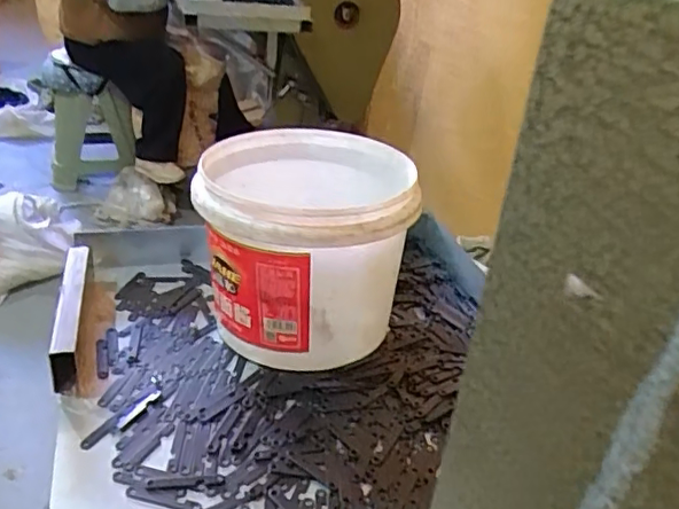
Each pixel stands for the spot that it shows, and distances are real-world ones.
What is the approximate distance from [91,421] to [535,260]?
0.47 m

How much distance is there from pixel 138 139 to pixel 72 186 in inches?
14.31

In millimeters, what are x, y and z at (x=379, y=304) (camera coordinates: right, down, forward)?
(33, 41, 541)

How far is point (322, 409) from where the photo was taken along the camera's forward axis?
0.52 meters

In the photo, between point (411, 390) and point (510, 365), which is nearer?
point (510, 365)

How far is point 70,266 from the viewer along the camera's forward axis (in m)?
0.60

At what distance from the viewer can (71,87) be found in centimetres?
247.0

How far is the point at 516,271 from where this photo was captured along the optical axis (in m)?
0.09

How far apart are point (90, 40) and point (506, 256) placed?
8.245 feet

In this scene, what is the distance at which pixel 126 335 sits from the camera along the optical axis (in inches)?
22.91

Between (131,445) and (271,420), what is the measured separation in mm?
103

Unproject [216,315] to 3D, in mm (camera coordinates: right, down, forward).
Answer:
(-117, 58, 620)

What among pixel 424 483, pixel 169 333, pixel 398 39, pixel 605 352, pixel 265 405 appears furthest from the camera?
pixel 398 39

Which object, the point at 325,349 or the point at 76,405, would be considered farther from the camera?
the point at 325,349

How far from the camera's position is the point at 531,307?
8.8 centimetres

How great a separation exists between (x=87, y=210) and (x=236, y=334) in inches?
85.02

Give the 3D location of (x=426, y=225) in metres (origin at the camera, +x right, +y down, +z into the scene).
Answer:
(0.100, -0.034, 0.753)

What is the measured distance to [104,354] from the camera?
0.56m

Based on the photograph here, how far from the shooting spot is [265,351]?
0.55 metres

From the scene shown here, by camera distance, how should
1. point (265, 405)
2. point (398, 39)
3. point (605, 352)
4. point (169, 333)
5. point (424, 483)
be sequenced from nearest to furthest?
point (605, 352)
point (424, 483)
point (265, 405)
point (169, 333)
point (398, 39)

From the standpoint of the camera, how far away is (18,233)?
6.469 feet

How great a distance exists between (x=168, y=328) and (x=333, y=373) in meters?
0.16

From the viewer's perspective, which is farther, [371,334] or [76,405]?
[371,334]
